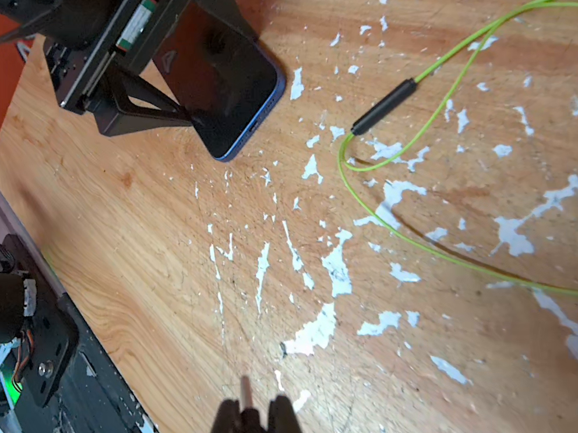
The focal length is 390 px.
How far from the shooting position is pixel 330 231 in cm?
21.4

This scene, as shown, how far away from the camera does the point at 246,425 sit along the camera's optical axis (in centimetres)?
8.7

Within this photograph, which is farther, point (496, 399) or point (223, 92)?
point (223, 92)

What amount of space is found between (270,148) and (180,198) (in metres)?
0.08

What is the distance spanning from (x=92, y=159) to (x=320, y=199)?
261 mm

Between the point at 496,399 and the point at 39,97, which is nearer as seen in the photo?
the point at 496,399

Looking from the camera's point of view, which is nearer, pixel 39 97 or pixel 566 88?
pixel 566 88

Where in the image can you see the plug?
(244, 389)

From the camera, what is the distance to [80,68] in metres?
0.21

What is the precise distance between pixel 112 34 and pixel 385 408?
22.3 centimetres

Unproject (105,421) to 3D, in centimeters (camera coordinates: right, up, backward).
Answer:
(-13.9, -14.4, -29.1)

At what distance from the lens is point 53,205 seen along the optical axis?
1.298 ft

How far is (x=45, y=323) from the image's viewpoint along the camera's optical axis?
0.35 meters

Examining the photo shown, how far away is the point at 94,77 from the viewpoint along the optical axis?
8.38 inches

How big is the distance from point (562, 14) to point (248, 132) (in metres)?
0.17

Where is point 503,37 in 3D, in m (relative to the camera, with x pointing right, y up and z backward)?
(0.096, 0.076, -0.182)

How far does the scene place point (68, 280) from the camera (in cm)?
35.3

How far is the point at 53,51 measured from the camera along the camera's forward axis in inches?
9.11
